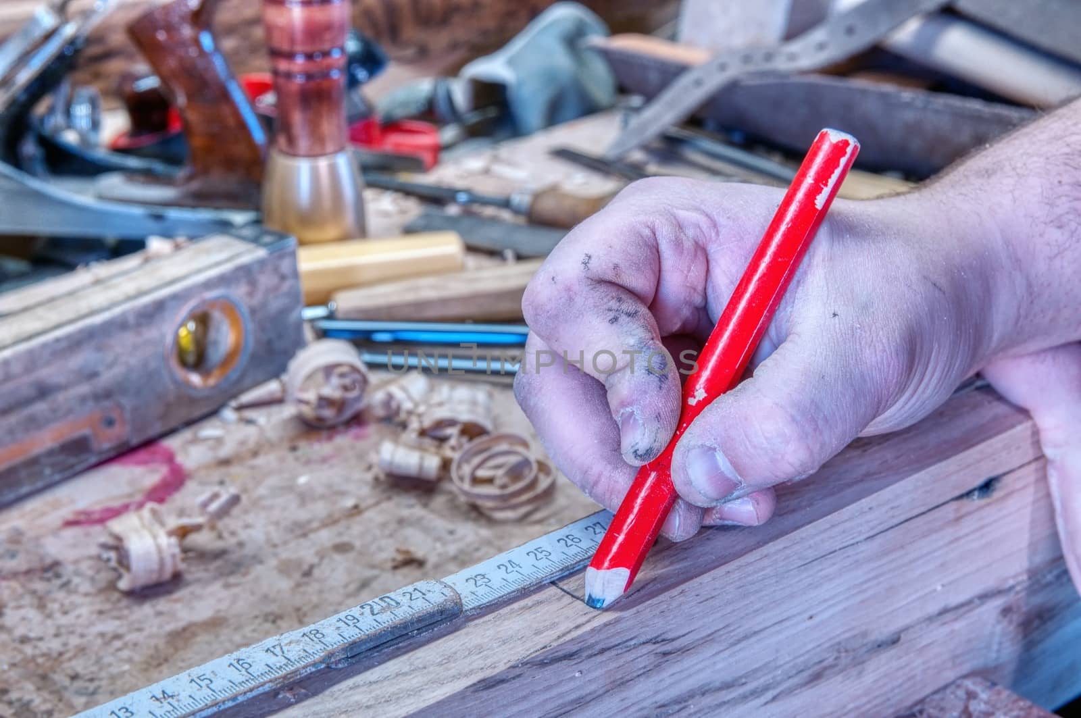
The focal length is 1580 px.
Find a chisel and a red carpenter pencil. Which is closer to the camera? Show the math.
Chisel: at (513, 202), depth ≈ 70.9 cm
Red carpenter pencil: at (722, 357), depth ≈ 40.8 cm
Compare the depths: 40.8 < 70.9
Closer: red carpenter pencil
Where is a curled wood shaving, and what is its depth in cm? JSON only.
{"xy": [158, 540], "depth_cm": 48.1}
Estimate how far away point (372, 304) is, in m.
0.598
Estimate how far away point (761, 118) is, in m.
0.781
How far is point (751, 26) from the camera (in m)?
0.837
